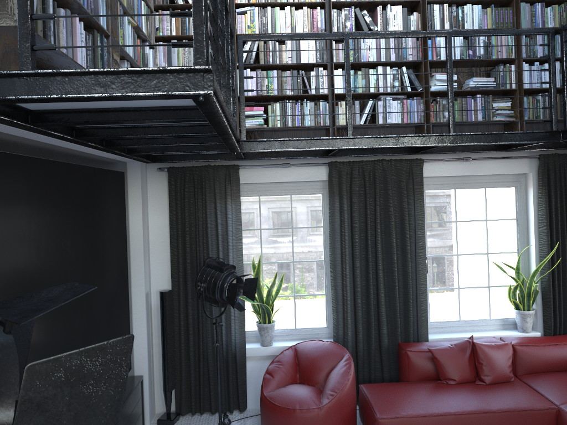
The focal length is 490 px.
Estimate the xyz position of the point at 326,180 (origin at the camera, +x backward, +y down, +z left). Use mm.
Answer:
(-4859, -126, -425)

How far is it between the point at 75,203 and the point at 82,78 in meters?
1.77

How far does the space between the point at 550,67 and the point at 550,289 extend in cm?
218

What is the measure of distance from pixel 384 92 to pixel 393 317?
2158 mm

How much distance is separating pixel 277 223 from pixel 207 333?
4.13 feet

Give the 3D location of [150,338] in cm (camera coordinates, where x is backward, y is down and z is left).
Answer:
(-465, 138, 126)

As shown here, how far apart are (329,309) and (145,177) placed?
2.23 metres

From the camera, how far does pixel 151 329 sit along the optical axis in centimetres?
473

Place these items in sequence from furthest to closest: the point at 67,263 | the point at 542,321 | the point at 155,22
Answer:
the point at 542,321, the point at 155,22, the point at 67,263

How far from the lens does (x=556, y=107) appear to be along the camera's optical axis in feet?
13.1

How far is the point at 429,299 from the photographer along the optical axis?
5034 millimetres

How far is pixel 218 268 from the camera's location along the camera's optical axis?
4008 mm

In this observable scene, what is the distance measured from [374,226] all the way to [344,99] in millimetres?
1247

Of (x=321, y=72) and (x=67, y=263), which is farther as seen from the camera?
(x=321, y=72)

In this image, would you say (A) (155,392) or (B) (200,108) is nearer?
(B) (200,108)

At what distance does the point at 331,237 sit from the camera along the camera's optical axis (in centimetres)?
478

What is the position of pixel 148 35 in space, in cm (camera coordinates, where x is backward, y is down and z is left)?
(-371, -119, 102)

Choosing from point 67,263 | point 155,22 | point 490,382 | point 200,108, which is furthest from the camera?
point 155,22

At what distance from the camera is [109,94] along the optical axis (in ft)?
5.30

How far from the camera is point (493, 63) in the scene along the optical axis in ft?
15.7

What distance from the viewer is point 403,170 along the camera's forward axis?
15.6 feet

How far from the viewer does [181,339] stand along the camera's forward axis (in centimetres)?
464

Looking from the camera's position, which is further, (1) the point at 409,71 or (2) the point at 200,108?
(1) the point at 409,71
